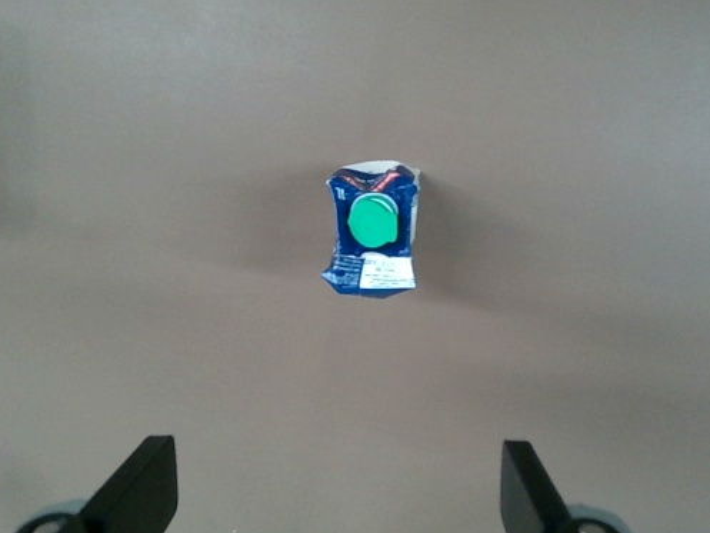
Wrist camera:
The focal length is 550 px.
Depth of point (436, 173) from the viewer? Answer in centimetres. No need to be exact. 53 centimetres.
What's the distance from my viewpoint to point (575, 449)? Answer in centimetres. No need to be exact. 58 centimetres, roughly.
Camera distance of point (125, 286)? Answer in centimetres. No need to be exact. 60 centimetres, roughly.
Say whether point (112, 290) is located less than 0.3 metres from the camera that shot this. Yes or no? no
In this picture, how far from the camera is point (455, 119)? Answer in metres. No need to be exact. I'd estimate 0.52 metres.
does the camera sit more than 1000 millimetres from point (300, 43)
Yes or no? no
